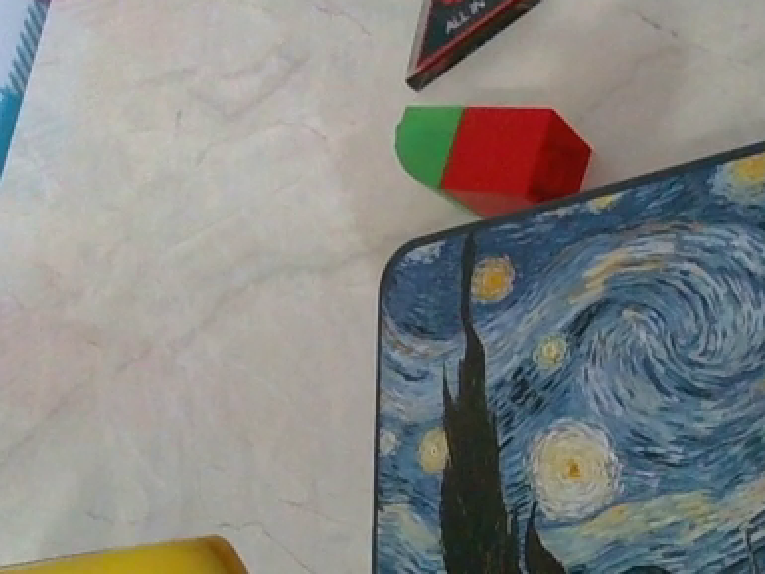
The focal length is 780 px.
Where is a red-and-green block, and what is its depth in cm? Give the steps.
Position in the image: (495, 159)
Edge pixels: (402, 162), (587, 162)
Size in pixels = 587 - 402 = 185 px
Physical size: about 6.9 cm
Distance = focal length * physical size / size in pixels = 780 * 6.9 / 185 = 29.1 cm
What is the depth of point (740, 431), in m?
0.161
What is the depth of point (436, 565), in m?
0.197
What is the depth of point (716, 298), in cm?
16.9
